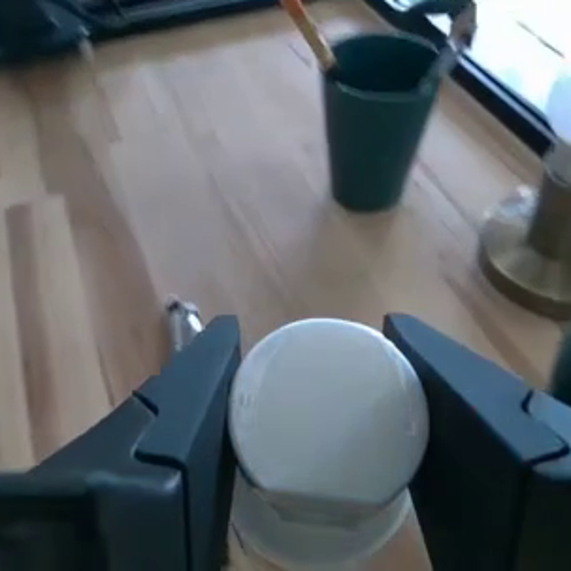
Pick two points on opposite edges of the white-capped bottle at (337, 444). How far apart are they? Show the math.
True size ~ 2.5 cm
Edge pixels: (232, 444), (426, 444)
Size in pixels = 426 - 232 = 194 px
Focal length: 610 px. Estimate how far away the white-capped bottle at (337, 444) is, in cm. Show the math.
Distance = focal length * true size / size in pixels = 610 * 2.5 / 194 = 7.9 cm
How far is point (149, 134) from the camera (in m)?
0.520
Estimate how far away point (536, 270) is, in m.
0.380
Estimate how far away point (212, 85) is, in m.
0.573
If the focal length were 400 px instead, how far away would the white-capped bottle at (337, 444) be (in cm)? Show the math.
Distance = focal length * true size / size in pixels = 400 * 2.5 / 194 = 5.2 cm
